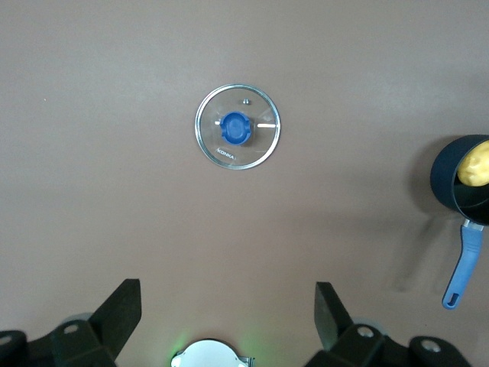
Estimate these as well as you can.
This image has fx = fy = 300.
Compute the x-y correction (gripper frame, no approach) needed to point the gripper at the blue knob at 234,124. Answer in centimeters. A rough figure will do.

The gripper should go 1 cm to the left and 14 cm up.

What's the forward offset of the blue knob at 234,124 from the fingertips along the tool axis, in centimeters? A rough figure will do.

That'd be 40 cm.

